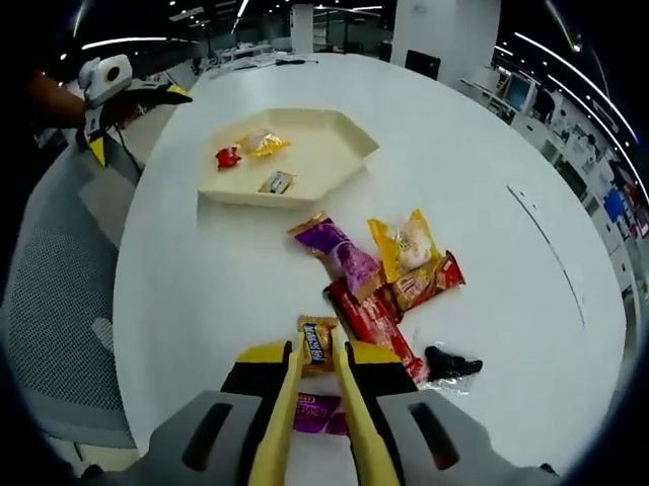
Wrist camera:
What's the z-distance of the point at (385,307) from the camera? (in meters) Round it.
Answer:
approximately 0.14 meters
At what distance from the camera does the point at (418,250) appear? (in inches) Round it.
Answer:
approximately 6 inches
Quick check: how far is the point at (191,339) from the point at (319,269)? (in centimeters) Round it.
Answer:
approximately 12 centimeters
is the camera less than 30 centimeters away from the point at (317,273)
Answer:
yes
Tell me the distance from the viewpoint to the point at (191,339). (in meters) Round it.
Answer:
approximately 0.14 meters
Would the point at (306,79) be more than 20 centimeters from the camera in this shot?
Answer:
yes
